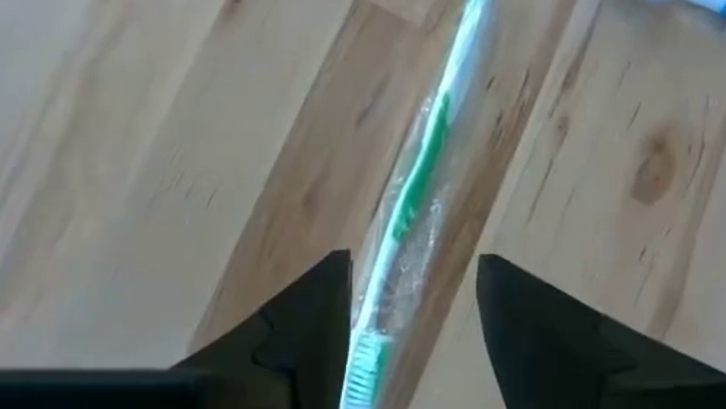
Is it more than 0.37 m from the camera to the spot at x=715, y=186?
no
